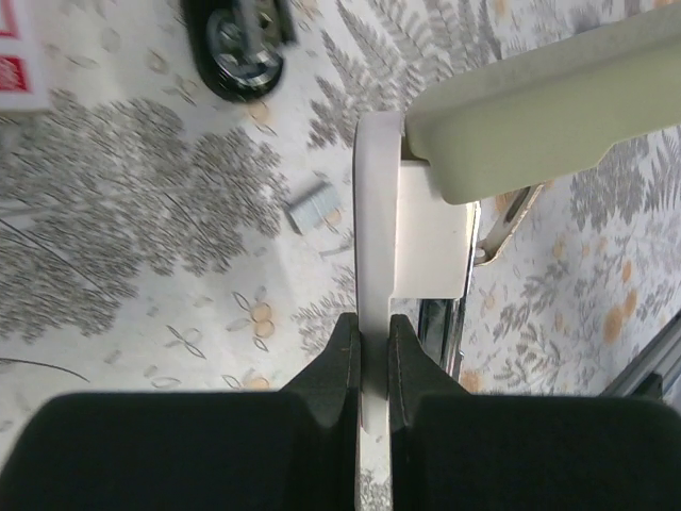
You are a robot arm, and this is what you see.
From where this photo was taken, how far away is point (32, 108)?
Roughly 14.7 cm
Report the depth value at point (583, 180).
Roughly 36.3 cm
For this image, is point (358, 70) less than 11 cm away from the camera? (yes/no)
No
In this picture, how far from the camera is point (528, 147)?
Roughly 8.8 cm
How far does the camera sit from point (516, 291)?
Roughly 32.7 cm
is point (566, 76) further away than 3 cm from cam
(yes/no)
Yes
